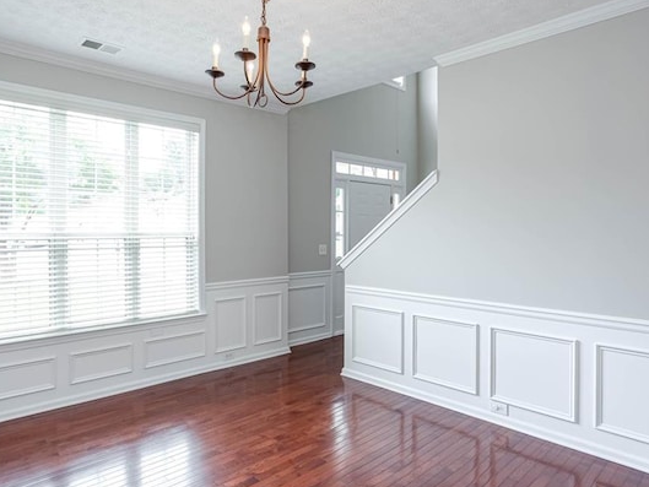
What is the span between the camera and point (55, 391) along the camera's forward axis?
11.9 ft

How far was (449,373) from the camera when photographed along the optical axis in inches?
149

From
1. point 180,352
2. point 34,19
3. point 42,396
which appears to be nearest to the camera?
point 34,19

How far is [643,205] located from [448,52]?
5.84 ft

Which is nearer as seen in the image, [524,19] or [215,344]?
[524,19]

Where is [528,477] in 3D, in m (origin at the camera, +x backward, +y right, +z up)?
(-2.74, 1.19, -1.37)

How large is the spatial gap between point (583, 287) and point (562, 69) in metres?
1.48

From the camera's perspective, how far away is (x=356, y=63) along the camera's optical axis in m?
3.88

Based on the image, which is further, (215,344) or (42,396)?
(215,344)

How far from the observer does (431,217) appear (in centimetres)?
389

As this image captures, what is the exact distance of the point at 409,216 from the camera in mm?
4026

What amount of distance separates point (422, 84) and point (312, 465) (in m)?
6.61

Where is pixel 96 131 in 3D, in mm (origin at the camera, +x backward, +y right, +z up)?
(-3852, -1958, 957)

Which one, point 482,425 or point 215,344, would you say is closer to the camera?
point 482,425

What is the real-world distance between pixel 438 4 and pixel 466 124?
1.05 m

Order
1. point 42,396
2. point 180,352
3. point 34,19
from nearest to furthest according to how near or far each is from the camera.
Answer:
point 34,19 → point 42,396 → point 180,352

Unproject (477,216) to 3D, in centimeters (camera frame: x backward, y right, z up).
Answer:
(-362, 118, 21)

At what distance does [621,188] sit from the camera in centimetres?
296

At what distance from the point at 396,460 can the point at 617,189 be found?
2.20 meters

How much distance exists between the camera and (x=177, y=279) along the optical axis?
4.45 meters

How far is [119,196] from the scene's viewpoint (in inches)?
158

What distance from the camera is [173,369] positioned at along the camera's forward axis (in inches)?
173

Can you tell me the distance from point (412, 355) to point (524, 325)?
1009mm
